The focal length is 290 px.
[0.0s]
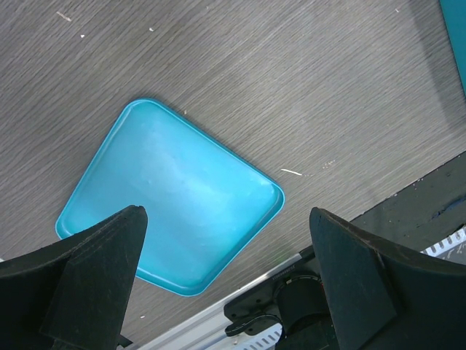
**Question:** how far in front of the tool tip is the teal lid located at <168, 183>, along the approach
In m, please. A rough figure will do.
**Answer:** 0.10

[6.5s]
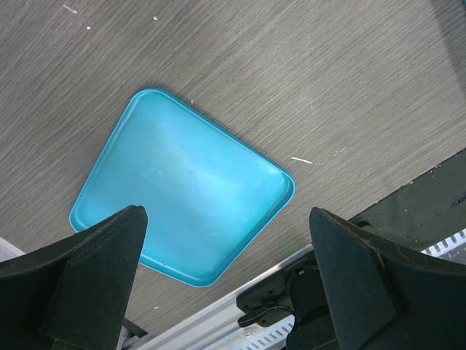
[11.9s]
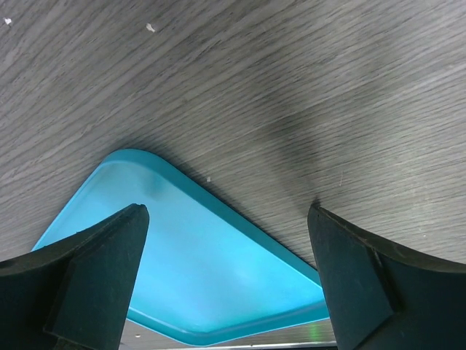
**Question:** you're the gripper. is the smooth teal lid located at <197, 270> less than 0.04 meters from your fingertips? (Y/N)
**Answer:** N

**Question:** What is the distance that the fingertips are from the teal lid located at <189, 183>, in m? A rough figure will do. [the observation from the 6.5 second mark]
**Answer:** 0.16

